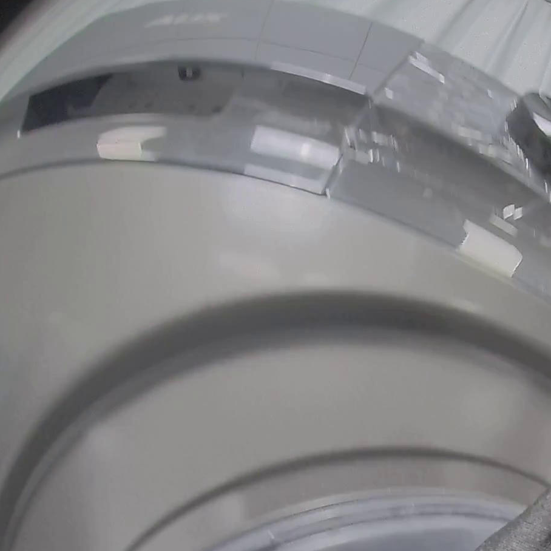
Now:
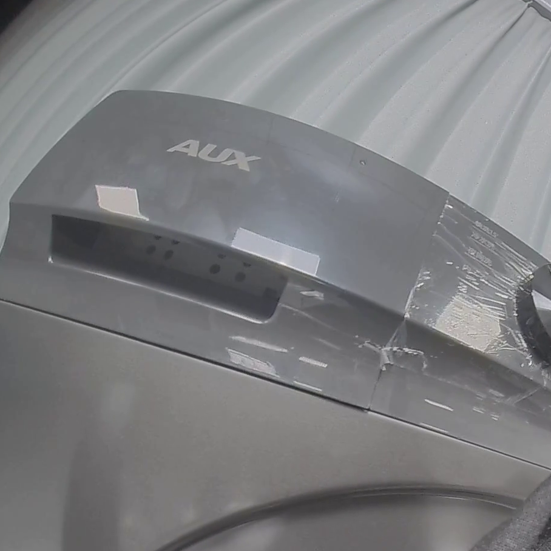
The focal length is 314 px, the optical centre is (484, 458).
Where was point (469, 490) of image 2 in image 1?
[465, 317]
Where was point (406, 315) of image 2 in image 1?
[376, 100]
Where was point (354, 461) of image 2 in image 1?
[302, 258]
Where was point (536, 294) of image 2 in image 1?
[529, 110]
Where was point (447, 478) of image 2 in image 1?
[433, 294]
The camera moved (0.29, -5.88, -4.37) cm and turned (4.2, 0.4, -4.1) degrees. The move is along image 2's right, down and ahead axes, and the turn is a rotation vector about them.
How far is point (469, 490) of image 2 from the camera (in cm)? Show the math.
Match in image 1: (465, 317)
Lens distortion: too large to triangulate
Estimated depth ≈ 15.4 cm
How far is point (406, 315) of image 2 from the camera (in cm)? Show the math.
Match in image 1: (376, 100)
Lens distortion: too large to triangulate
Estimated depth ≈ 11.7 cm
